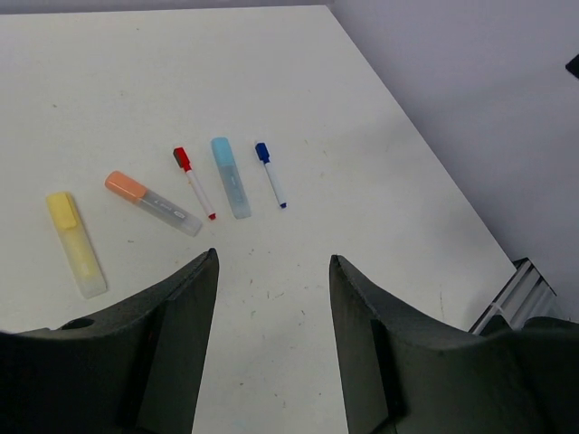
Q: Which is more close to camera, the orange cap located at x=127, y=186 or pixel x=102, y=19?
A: The orange cap located at x=127, y=186
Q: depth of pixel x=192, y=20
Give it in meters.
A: 0.581 m
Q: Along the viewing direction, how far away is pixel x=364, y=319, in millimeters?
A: 87 mm
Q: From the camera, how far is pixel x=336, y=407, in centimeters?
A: 42.6 cm
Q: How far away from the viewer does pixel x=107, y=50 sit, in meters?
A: 0.486 m
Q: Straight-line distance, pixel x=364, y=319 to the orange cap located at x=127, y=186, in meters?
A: 0.386 m
